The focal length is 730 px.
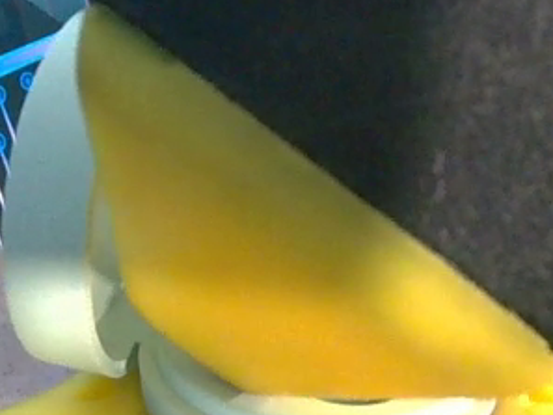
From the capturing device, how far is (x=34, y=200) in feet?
0.202

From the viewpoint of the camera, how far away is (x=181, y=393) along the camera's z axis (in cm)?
7.2

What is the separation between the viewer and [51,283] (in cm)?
6.3

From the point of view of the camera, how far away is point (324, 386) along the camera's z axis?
57 mm

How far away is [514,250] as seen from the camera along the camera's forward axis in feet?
0.127

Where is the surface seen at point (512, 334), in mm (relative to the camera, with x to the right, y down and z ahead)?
(13, 7, 40)

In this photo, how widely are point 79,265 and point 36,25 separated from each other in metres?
0.692

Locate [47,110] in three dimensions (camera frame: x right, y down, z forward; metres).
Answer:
(-0.020, -0.008, 0.063)

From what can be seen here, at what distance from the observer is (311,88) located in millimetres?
39

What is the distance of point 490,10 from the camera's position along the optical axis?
0.035 meters

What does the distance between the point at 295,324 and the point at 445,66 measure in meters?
0.022

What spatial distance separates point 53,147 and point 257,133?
1.10 inches

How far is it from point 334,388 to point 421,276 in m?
0.019

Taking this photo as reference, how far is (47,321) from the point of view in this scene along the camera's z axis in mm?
66

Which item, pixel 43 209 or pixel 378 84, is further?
pixel 43 209

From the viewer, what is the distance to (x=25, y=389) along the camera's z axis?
1.545 feet

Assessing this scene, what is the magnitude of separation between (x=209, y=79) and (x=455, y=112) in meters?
0.013

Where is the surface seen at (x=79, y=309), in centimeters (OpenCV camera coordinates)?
(-1.7, 0.9, 6.5)

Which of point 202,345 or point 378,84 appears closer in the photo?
point 378,84

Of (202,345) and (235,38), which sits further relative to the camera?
(202,345)
